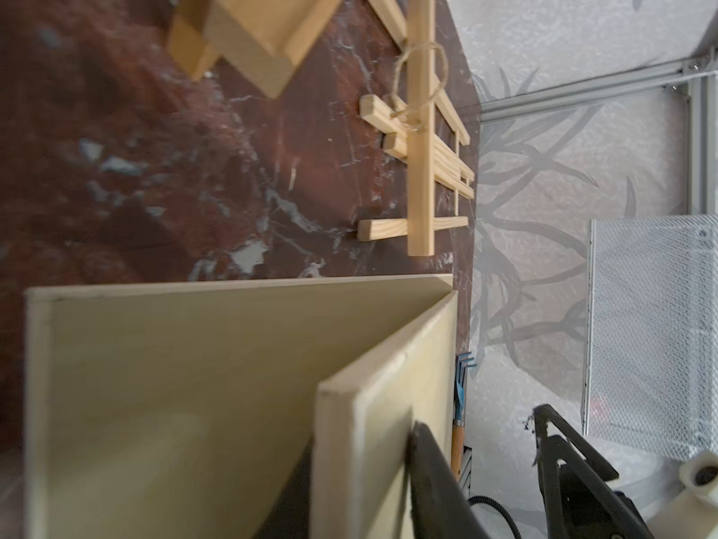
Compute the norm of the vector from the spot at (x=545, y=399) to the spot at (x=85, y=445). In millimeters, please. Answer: Approximately 728 mm.
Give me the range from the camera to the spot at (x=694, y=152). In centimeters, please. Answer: About 50 cm from the camera.
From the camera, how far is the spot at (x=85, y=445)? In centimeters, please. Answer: Its depth is about 10 cm.
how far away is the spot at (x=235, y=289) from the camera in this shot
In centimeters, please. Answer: About 15 cm.
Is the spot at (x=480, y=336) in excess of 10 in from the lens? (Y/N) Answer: Y.
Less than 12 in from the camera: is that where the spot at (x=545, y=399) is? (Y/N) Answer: N.
